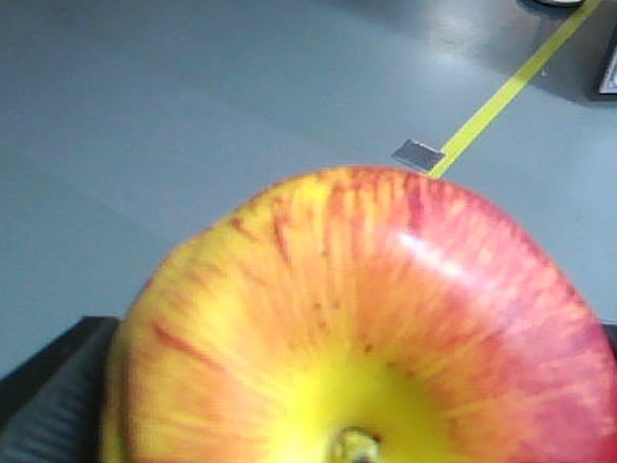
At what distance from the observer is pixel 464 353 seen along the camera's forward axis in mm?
99

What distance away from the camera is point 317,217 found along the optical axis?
104mm

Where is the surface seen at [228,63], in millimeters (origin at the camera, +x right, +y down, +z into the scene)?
(-245, -515, 2388)

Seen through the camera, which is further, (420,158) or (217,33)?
(217,33)

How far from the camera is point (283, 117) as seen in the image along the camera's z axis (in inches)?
86.59

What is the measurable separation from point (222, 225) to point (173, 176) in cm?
190.0

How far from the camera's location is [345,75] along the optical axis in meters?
2.399

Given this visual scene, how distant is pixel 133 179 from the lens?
195.6 centimetres

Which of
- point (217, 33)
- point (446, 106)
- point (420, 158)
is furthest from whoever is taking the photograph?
point (217, 33)

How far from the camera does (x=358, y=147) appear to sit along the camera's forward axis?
2120mm

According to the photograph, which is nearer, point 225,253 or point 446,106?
point 225,253

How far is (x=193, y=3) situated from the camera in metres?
2.659

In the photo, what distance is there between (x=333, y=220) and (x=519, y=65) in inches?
102.28

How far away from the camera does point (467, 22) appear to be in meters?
2.744

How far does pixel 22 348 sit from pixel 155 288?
1.556m

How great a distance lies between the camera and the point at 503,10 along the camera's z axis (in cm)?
284.9

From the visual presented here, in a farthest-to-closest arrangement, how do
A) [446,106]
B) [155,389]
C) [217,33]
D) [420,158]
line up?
[217,33] > [446,106] > [420,158] > [155,389]

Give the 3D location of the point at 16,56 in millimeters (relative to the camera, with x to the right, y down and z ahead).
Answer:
(-852, -517, 2331)

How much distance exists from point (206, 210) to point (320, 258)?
1798 mm

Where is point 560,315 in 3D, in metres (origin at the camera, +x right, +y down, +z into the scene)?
(0.033, 0.011, 0.101)

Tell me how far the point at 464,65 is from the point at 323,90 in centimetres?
52.0

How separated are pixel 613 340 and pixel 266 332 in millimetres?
49
